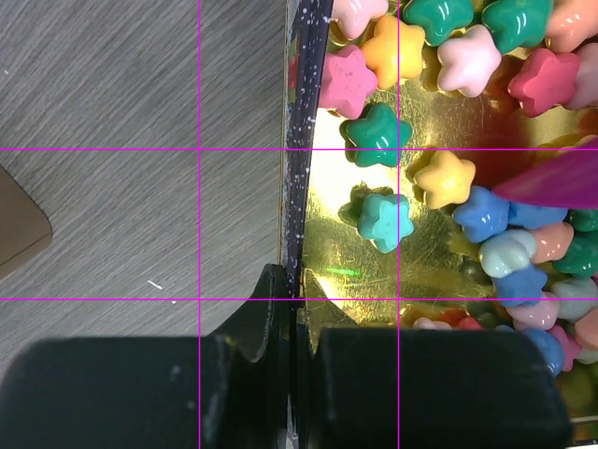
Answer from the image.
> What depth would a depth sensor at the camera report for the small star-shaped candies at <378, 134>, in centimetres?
14.1 centimetres.
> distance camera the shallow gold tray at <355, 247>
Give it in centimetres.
16.9 centimetres.
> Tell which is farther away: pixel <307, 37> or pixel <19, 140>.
Pixel <19, 140>.
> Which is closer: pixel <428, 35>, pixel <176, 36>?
Pixel <428, 35>.
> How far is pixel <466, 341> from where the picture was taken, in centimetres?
3.3 centimetres.
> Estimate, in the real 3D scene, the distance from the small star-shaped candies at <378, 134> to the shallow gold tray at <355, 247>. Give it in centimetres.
5.3 centimetres.
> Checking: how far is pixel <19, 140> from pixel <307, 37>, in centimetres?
21.5 centimetres.
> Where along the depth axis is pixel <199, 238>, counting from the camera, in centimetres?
23.1 centimetres.
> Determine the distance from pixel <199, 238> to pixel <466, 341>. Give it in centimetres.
21.3 centimetres.
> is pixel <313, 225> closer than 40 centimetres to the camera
Yes.
